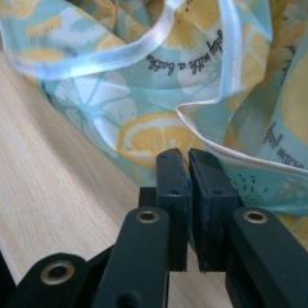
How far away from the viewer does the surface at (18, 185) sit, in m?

The surface at (18, 185) appears at a camera distance of 0.166 meters.

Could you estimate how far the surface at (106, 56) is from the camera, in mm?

The range from the camera to the surface at (106, 56) is 152 millimeters.

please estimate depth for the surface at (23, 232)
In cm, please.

From where the picture was taken, the surface at (23, 232) is about 15.0 centimeters away.

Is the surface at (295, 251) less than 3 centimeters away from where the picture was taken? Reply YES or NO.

NO.

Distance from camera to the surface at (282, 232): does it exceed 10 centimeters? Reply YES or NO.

NO.

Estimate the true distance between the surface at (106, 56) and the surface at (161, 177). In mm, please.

The vector from the surface at (106, 56) to the surface at (161, 177) has a length of 94 millimeters.

